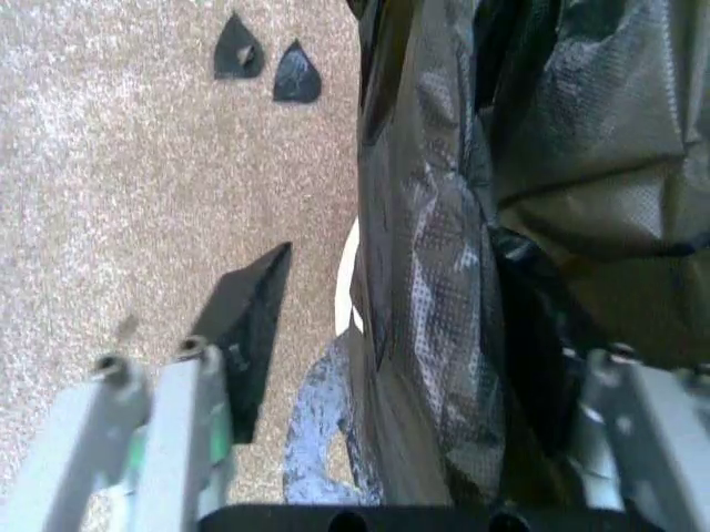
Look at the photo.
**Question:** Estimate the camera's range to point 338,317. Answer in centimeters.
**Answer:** 32.4

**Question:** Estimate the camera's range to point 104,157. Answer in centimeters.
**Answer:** 30.0

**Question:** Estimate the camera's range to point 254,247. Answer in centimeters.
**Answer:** 32.0

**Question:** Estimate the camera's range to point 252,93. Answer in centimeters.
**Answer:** 33.2

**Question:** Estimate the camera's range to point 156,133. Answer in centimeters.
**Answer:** 31.1

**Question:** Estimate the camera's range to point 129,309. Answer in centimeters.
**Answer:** 29.4

